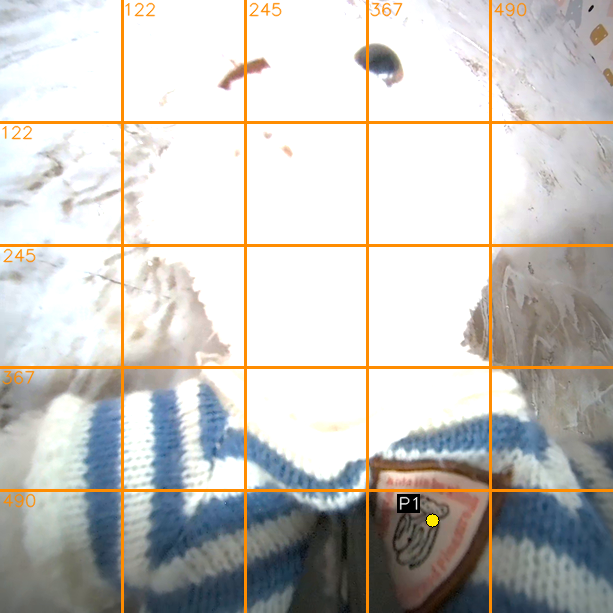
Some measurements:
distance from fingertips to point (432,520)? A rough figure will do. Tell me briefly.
I estimate 3 centimeters.
